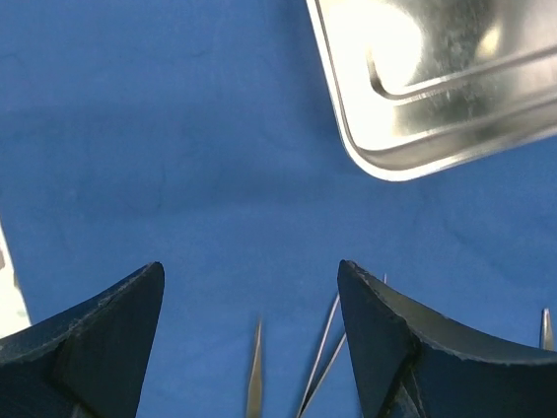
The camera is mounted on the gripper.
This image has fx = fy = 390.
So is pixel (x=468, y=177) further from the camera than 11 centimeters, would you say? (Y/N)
Y
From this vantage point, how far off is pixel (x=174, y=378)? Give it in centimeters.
26.3 centimeters
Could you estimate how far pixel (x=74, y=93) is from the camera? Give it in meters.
0.210 meters
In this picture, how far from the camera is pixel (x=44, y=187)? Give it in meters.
0.224 meters
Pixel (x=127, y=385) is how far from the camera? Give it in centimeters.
10.9 centimeters
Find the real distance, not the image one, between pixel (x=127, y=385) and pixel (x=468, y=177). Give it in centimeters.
21.4 centimeters
